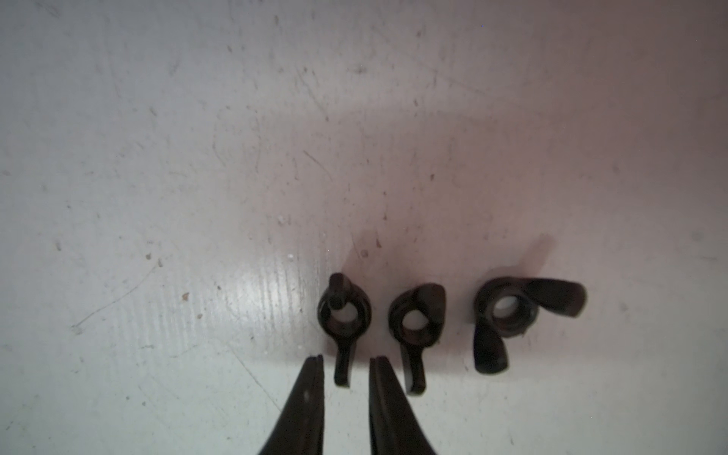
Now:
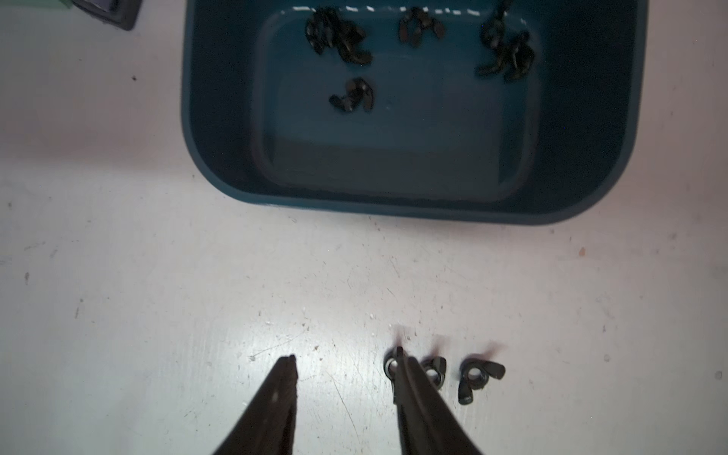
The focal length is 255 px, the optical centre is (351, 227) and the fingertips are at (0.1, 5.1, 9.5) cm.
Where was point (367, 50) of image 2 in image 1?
out of view
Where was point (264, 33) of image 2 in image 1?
out of view
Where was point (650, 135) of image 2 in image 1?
out of view
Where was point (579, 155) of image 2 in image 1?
out of view
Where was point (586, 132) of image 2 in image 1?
out of view
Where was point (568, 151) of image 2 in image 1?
out of view
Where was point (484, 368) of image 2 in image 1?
[529, 294]
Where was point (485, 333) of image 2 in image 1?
[533, 222]
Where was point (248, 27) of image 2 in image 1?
out of view
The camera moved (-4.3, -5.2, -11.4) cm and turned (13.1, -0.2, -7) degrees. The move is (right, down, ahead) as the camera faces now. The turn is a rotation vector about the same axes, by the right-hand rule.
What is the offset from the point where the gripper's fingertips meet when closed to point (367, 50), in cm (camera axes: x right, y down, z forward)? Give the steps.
In image 1: out of view, so can't triangulate
Estimated depth ≈ 20.5 cm
Right of the camera ≈ 1.3 cm
Down from the camera ≈ -13.3 cm
From the fingertips = (right, down, depth) − fingertips = (1.3, -13.3, 20.5) − (0.1, 5.1, 9.5) = (1.2, -18.4, 11.0) cm
Between the fingers? no
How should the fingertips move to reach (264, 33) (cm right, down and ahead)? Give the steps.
In image 1: out of view, so can't triangulate
Estimated depth ≈ 20.7 cm
Right of the camera ≈ -7.1 cm
Down from the camera ≈ -14.7 cm
From the fingertips = (right, down, depth) − fingertips = (-7.1, -14.7, 20.7) − (0.1, 5.1, 9.5) = (-7.2, -19.8, 11.2) cm
Between the fingers? no
